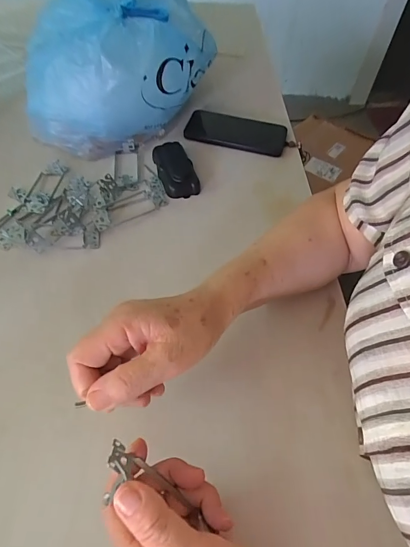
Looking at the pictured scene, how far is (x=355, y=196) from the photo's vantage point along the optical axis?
344 mm

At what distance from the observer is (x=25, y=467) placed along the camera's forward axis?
329mm

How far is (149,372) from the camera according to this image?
0.26 meters

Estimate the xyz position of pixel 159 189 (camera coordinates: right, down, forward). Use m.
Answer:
(-0.067, -0.124, 0.526)

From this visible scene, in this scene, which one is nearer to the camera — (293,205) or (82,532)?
(82,532)

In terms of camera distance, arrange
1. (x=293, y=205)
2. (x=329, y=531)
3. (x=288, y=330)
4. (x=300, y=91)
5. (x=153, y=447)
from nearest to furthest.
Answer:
1. (x=329, y=531)
2. (x=153, y=447)
3. (x=288, y=330)
4. (x=293, y=205)
5. (x=300, y=91)

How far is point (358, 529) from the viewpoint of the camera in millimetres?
302

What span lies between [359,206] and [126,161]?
39.0 cm

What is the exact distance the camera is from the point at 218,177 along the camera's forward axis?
21.67 inches

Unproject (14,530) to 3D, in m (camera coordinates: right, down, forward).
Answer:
(-0.161, 0.217, 0.303)

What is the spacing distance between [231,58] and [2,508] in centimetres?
87.0

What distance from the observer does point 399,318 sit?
0.25m

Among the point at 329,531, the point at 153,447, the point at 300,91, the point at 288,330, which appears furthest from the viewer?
the point at 300,91

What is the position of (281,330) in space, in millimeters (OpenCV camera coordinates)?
(83, 62, 390)

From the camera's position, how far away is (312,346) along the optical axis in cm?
39.3

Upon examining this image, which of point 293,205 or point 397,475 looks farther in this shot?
point 293,205

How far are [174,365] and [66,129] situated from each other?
0.43 meters

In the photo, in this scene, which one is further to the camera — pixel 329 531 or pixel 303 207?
pixel 303 207

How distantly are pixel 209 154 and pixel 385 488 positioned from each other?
1.592 ft

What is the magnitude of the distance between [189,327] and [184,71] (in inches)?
16.75

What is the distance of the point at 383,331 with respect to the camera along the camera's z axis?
25.9 centimetres

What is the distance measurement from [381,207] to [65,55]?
45.5 cm

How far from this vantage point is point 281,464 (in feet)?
1.10
